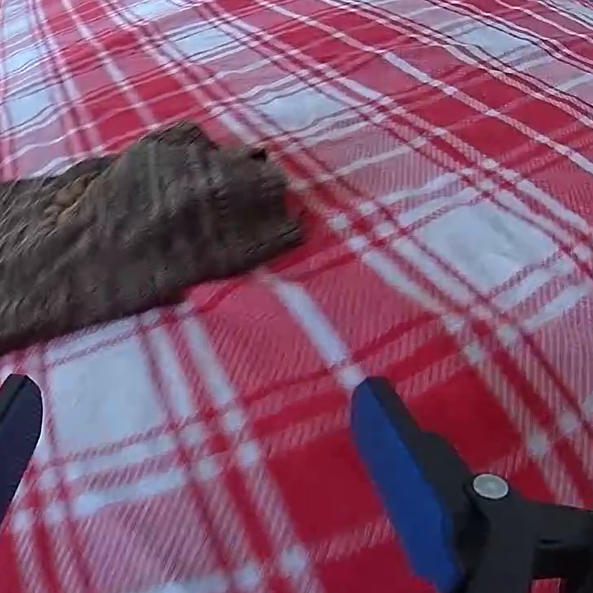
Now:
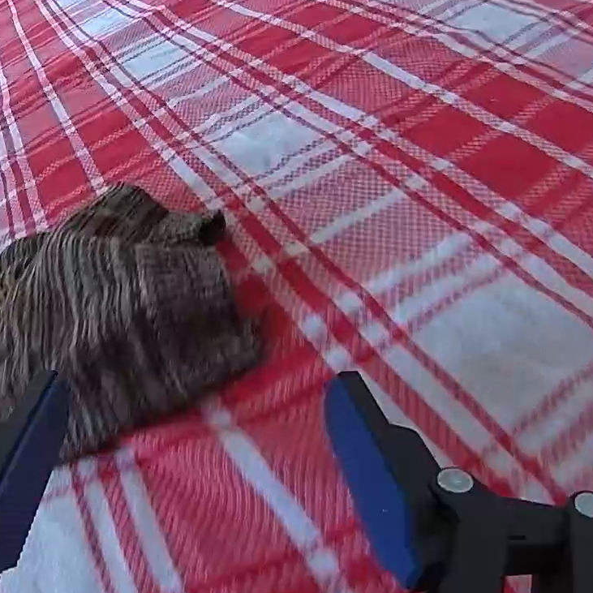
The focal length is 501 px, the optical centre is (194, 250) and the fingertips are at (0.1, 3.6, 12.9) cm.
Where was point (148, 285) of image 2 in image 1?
[220, 176]
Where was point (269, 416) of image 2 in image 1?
[308, 276]
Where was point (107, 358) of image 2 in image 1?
[182, 226]
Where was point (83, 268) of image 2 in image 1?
[164, 163]
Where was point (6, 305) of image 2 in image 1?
[87, 193]
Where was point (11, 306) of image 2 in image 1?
[96, 190]
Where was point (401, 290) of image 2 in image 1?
[406, 204]
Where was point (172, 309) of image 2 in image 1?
[238, 195]
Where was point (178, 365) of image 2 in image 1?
[237, 238]
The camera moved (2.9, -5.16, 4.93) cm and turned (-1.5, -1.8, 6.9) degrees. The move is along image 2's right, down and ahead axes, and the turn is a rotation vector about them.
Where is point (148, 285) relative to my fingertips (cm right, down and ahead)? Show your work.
Match in image 1: (220, 176)
Lens distortion: small
Corrected for the turn = (220, 176) rotated by (1.5, 1.8, -6.9) degrees = (226, 159)
Disparity in y = 159 - 285 = -126 px
Pixels from centre = 159 - 250 = -91 px
Depth = (focal length * move down - pixels from centre * move ahead) / disparity = (501 * (-5.16) - (-91) * 4.93) / (-126) = (-2585.16 - (-448.63)) / (-126) = -2136.53 / (-126) = 17.0 cm
Right of the camera = (x - centre x) * depth / focal length = (148 - 194) * 17.0 / 501 = -1.6 cm
Down from the camera = (y - centre y) * depth / focal length = (285 - 250) * 17.0 / 501 = 1.2 cm
From the fingertips = (right, down, depth) - fingertips = (-1.6, 1.2, 17.0) - (0.1, 3.6, 12.9) = (-1.7, -2.4, 4.1) cm
Between the fingers? no
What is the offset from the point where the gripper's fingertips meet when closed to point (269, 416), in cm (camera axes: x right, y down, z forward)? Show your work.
Match in image 1: (308, 276)
Lens distortion: small
Corrected for the turn = (308, 276) rotated by (1.5, 1.8, -6.9) degrees = (326, 248)
Disparity in y = 248 - 416 = -168 px
Pixels from centre = 248 - 250 = -2 px
Depth = (focal length * move down - pixels from centre * move ahead) / disparity = (501 * (-5.16) - (-2) * 4.93) / (-168) = (-2585.16 - (-9.86)) / (-168) = -2575.3 / (-168) = 15.3 cm
Right of the camera ~ 2.4 cm
Down from the camera ~ 5.4 cm
From the fingertips = (right, down, depth) - fingertips = (2.4, 5.4, 15.3) - (0.1, 3.6, 12.9) = (2.3, 1.8, 2.4) cm
Between the fingers? no
